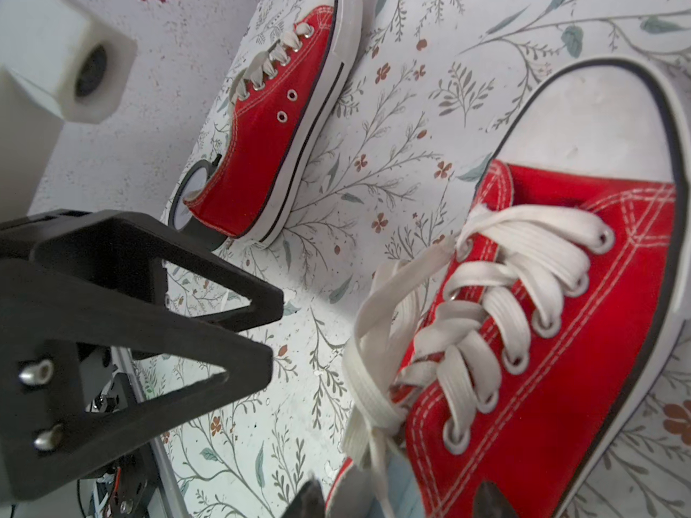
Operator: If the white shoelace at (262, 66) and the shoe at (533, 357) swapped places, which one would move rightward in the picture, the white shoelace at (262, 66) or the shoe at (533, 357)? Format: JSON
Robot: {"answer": "the white shoelace"}
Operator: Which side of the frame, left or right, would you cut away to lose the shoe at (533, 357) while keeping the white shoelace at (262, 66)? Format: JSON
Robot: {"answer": "right"}
